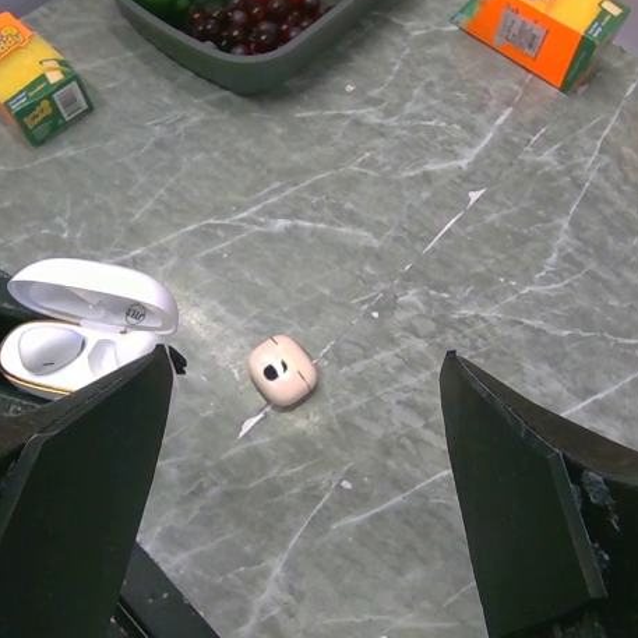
Query: Relative to where the hand is now, is the charging case located at (108, 302) left or right?
Result: left
Query: Is the separation between the lid located at (74, 289) and the tool tip below 4 cm? Return a boolean.
Result: false
Query: how far in front of the tool tip is the charging case located at (108, 302), along the approach
No need to be exact.
Result: approx. 3 cm
Query: How far apart sideways are the gripper tips and the white earbud located at (49, 351), and in what direction? No need to be exact.
Result: left: 8 cm
